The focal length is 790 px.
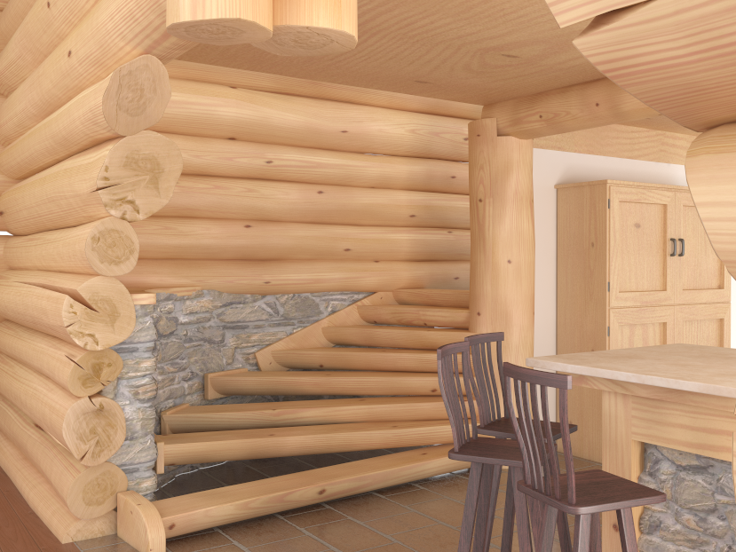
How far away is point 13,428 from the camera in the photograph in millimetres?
6570

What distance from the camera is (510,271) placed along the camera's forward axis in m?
6.54

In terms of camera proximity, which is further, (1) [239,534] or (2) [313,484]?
(2) [313,484]

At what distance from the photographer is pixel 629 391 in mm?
3304

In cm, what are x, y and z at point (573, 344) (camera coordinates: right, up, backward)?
(181, -61, -690)

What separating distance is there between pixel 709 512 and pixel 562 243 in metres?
4.09

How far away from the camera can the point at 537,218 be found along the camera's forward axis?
22.8 feet

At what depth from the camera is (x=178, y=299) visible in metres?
6.31

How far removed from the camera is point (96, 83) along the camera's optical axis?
4.46m

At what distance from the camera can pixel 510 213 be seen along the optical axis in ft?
21.3

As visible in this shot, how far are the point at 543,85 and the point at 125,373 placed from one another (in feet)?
11.9

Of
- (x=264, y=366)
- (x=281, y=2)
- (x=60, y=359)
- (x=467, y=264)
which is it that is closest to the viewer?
(x=281, y=2)

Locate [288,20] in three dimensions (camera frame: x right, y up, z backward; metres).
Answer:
(-0.31, 1.00, -3.10)

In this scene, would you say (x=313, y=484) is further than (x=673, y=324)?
No

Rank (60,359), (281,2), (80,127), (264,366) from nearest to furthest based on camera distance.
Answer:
1. (281,2)
2. (80,127)
3. (60,359)
4. (264,366)

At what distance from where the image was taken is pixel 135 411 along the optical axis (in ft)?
16.7

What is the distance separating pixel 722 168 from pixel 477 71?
4.37 metres

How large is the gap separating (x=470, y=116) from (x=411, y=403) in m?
3.27

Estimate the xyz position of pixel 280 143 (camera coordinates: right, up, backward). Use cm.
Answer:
(-77, 117, -697)

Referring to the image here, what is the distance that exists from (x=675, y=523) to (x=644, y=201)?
407cm

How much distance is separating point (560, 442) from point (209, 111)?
4.19 meters

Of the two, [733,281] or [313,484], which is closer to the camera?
[313,484]

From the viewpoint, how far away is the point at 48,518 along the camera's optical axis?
16.9ft
